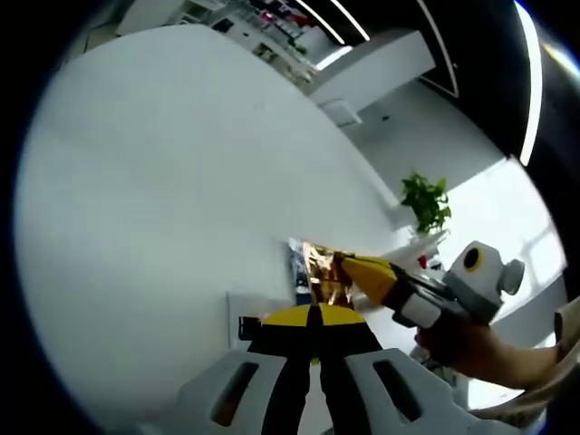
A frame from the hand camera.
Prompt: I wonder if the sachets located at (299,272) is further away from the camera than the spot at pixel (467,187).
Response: no

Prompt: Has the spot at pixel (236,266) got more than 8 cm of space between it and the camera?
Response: yes

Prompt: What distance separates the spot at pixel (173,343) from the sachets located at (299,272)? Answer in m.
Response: about 0.17 m

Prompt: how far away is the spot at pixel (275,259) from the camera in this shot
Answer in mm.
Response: about 216 mm

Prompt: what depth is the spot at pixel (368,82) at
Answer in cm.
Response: about 204 cm

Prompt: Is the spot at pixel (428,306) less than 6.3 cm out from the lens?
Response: no

